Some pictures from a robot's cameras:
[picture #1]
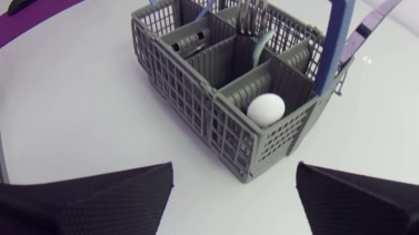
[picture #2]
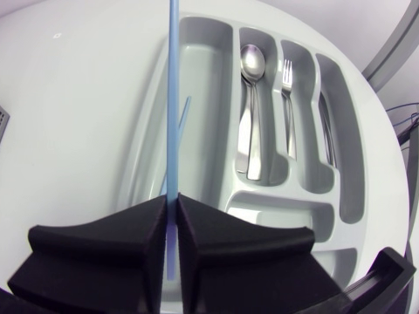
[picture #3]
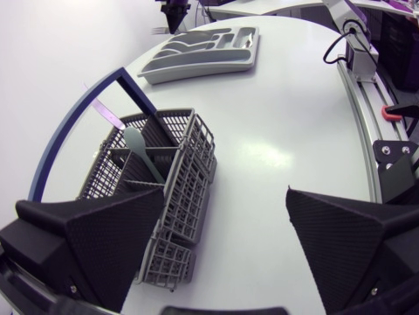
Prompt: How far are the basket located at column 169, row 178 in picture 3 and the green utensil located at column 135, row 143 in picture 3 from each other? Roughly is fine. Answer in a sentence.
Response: distance from the basket located at column 169, row 178 in picture 3 to the green utensil located at column 135, row 143 in picture 3 is roughly 72 millimetres

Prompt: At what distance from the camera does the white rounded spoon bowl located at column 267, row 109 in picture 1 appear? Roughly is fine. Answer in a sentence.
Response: The distance from the camera to the white rounded spoon bowl located at column 267, row 109 in picture 1 is 176 millimetres.

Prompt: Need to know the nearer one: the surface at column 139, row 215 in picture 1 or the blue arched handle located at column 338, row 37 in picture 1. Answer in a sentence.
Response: The surface at column 139, row 215 in picture 1 and the blue arched handle located at column 338, row 37 in picture 1 differ in depth, and the closer of them is the surface at column 139, row 215 in picture 1.

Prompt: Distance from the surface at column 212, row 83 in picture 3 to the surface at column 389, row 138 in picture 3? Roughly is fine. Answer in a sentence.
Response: The surface at column 389, row 138 in picture 3 and the surface at column 212, row 83 in picture 3 sit about 423 millimetres from each other.

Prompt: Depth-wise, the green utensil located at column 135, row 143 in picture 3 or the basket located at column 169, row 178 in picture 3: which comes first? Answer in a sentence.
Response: Comparing the green utensil located at column 135, row 143 in picture 3 and the basket located at column 169, row 178 in picture 3, the smaller distance from the camera belongs to the basket.

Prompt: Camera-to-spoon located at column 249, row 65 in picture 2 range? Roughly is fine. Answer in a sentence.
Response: Relative to the camera, the spoon located at column 249, row 65 in picture 2 sits at a depth of 261 millimetres.

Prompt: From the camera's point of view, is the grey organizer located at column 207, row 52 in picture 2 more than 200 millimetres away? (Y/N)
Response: Y

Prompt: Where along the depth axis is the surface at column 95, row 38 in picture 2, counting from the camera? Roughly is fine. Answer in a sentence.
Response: Along the camera's viewing axis, the surface at column 95, row 38 in picture 2 is 269 millimetres out.

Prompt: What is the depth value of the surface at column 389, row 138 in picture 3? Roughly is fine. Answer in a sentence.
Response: The estimated depth of the surface at column 389, row 138 in picture 3 from the camera is 209 millimetres.

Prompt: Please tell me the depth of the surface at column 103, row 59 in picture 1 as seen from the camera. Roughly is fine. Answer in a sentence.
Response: The depth of the surface at column 103, row 59 in picture 1 is 406 millimetres.

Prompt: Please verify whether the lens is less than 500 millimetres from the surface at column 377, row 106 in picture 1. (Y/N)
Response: Y

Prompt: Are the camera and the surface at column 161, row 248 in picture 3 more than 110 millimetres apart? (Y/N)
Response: Y

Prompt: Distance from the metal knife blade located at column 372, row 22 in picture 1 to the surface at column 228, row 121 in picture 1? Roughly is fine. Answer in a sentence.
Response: In the real scene, the surface at column 228, row 121 in picture 1 and the metal knife blade located at column 372, row 22 in picture 1 are separated by 178 millimetres, point to point.

